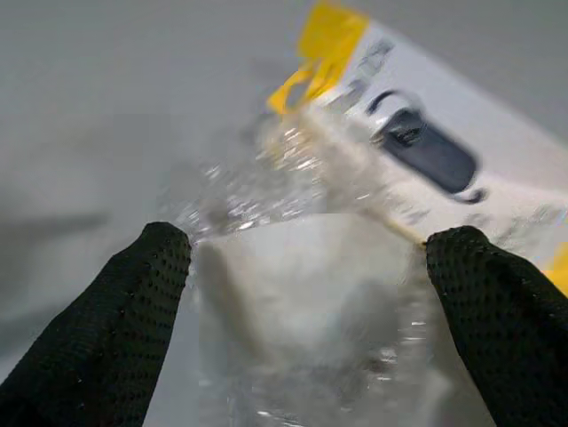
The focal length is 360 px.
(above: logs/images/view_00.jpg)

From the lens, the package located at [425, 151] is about 17 cm away.
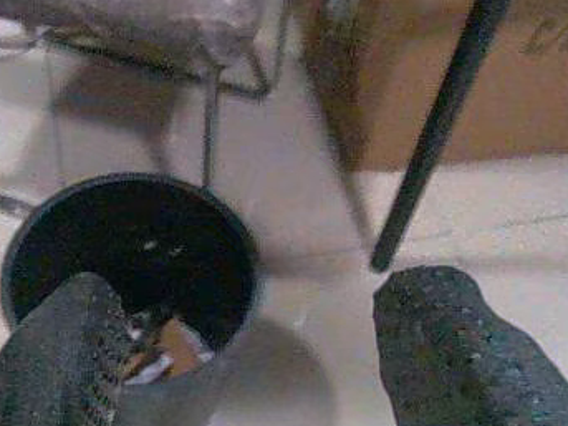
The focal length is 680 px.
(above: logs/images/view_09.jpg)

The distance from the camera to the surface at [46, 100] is 107 cm.
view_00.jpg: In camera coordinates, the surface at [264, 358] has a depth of 10 cm.
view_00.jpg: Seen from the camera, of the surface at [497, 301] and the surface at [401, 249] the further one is the surface at [401, 249].
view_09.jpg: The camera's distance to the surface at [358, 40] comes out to 98 cm.
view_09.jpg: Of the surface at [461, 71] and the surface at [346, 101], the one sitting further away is the surface at [346, 101].
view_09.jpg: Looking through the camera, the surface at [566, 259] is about 101 cm away.
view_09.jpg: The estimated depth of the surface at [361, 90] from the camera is 98 cm.
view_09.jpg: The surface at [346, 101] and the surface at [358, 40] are 10 cm apart.
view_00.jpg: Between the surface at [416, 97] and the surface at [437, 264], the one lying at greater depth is the surface at [416, 97].
